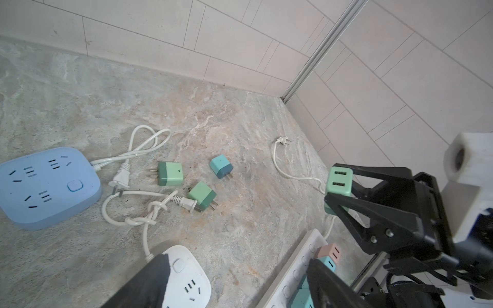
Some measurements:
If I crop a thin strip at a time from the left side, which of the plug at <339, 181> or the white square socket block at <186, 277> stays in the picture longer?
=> the plug
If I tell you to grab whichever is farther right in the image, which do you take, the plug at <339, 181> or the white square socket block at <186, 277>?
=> the plug
